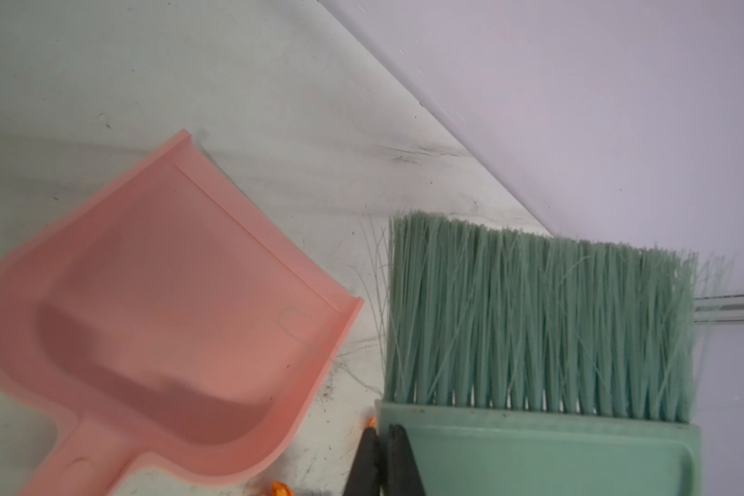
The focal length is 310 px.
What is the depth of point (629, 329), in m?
0.118
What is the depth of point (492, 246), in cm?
11.8
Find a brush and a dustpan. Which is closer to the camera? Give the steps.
Brush: pixel (539, 323), depth ≈ 11.2 cm
Dustpan: pixel (158, 305), depth ≈ 16.3 cm
Comparison: 11.2 < 16.3
Closer to the camera: brush
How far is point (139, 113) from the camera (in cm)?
17.1
